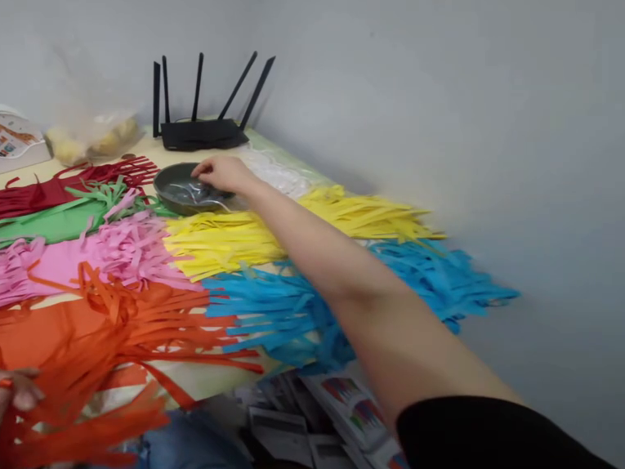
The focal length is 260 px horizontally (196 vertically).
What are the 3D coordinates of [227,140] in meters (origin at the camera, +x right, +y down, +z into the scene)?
(-0.168, -0.308, 0.658)

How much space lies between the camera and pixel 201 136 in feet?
2.045

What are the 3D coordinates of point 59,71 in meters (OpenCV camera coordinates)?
(-0.424, -0.445, 0.349)

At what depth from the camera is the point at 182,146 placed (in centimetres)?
59.8

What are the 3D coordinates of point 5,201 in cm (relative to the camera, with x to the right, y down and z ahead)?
(-52.9, -8.9, 30.0)

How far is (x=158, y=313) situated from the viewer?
329 mm

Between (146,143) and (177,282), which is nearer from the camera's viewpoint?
(177,282)

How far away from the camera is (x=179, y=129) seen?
628mm

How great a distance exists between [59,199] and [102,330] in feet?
1.186

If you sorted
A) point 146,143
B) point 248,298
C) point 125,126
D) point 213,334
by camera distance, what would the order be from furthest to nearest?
point 146,143 → point 125,126 → point 248,298 → point 213,334

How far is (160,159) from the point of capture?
571 mm

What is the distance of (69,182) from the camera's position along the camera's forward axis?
405 millimetres

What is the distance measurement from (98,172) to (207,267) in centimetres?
37.3

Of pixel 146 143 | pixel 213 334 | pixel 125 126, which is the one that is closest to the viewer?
pixel 213 334

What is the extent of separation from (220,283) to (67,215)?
1.090ft

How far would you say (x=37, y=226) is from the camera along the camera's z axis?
0.311m

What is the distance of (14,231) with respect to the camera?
28.6cm

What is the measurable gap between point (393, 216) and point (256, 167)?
27.1 centimetres

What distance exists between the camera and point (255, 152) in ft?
2.326

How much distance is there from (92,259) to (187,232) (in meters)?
0.176

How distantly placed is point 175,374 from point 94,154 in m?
0.572
